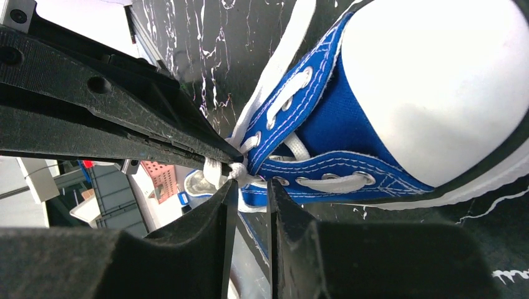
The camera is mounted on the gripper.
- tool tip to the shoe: 3.1 inches
